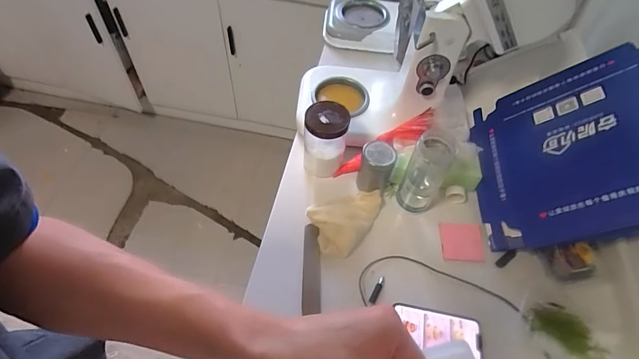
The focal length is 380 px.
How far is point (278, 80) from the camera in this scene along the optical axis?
63.93 inches

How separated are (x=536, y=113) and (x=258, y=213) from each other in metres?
1.589

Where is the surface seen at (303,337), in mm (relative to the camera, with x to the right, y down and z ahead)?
(-10, 104, 247)

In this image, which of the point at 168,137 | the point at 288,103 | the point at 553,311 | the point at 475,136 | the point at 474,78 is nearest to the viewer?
the point at 553,311

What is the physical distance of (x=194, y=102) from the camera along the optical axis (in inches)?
69.89

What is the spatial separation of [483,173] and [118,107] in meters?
1.767

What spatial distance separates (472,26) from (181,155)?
5.463 feet

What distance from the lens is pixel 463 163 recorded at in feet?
2.481

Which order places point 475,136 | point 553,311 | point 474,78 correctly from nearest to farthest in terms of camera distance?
1. point 553,311
2. point 475,136
3. point 474,78

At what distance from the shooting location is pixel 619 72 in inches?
27.13

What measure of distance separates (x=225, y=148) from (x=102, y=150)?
0.555 meters

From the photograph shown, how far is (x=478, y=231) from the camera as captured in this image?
2.380ft

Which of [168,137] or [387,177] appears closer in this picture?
[387,177]

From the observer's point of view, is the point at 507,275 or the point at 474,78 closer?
the point at 507,275

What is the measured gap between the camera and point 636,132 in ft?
1.973

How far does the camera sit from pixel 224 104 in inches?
69.41

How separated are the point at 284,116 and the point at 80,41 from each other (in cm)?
86.4

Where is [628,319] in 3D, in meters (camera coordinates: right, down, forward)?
(0.516, 0.235, 0.631)

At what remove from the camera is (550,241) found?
641 millimetres

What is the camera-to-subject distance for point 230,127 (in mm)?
1867

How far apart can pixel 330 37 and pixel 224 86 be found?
80.2 centimetres

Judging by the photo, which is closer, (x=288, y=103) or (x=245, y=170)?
(x=288, y=103)

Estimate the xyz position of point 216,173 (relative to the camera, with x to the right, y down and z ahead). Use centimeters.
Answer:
(-55.6, -3.3, 203.1)
